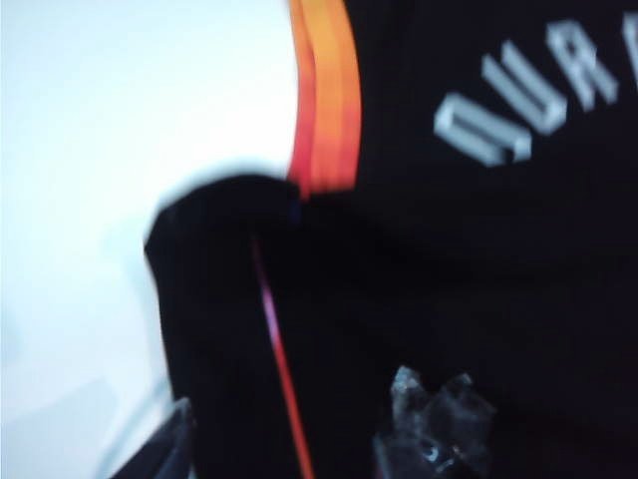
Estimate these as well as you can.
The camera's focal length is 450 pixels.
The separation between the fingertips and the jersey located at x=449, y=260 measures 9.9 cm.
